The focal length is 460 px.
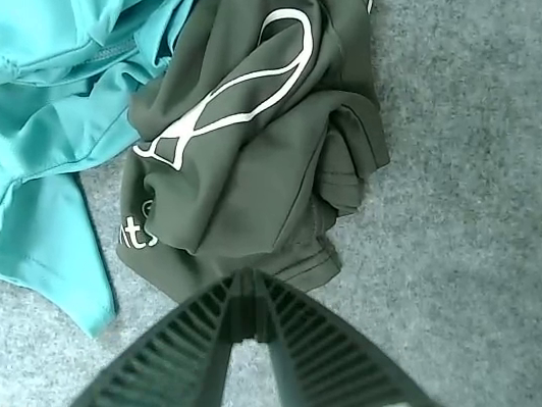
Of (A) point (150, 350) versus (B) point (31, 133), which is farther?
(B) point (31, 133)

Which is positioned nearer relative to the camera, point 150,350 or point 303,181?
point 150,350

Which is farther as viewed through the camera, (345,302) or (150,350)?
(345,302)

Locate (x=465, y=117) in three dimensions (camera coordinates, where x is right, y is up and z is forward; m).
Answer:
(0.097, 0.043, 0.232)

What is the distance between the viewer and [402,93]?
0.230 meters

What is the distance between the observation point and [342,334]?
0.338 feet

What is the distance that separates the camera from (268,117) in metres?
0.196

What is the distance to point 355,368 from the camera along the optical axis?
0.300ft

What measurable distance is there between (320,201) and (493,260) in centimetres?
10.3

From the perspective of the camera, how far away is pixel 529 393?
10.35 inches

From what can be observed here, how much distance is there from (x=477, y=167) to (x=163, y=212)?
158mm

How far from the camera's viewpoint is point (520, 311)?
25.3cm

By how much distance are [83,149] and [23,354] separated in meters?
0.123

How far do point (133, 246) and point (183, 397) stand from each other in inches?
5.77

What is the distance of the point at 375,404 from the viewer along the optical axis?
81 millimetres

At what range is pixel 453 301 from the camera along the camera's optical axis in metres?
0.252

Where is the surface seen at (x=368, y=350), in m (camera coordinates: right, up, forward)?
(0.020, -0.031, 0.097)
